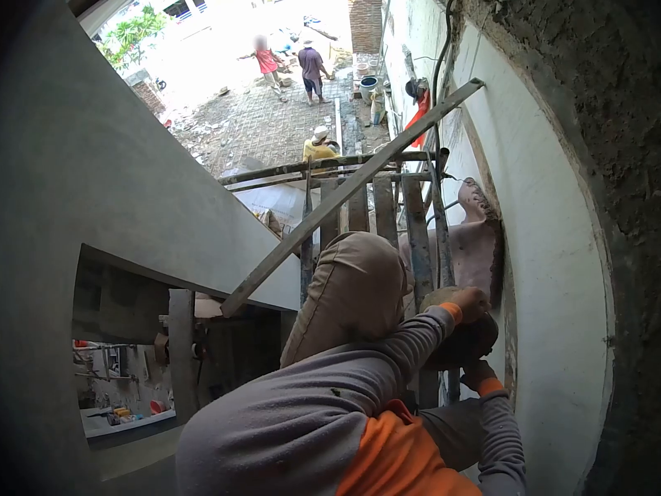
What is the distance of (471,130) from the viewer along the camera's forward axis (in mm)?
1066

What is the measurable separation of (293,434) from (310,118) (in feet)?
15.706

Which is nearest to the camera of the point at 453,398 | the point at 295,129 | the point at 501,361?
the point at 453,398

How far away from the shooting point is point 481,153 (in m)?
1.020

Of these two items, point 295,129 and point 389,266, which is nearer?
point 389,266

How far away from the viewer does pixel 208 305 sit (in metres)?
2.007

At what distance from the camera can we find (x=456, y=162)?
135.6cm

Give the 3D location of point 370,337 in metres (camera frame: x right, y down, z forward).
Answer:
(0.054, 0.124, 0.334)

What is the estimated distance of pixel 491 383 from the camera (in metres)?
0.448

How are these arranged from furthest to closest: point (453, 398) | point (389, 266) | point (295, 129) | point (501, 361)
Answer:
point (295, 129) > point (501, 361) > point (453, 398) > point (389, 266)

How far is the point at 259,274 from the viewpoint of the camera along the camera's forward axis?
0.881 m

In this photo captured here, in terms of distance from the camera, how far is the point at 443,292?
632mm

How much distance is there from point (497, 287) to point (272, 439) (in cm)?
109.8

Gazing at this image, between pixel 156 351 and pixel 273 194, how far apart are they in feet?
5.055

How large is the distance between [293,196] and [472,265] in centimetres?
144.2

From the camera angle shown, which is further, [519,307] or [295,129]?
[295,129]

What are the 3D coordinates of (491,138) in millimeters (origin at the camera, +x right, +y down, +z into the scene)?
(691, -488, 871)

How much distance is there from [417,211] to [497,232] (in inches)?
16.21

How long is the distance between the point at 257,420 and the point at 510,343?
41.82 inches

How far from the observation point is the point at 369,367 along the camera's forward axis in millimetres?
267

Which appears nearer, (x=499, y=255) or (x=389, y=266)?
(x=389, y=266)

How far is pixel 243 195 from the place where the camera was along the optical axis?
1958 millimetres

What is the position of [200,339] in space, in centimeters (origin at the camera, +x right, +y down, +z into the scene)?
(-93.6, 63.5, 154.6)
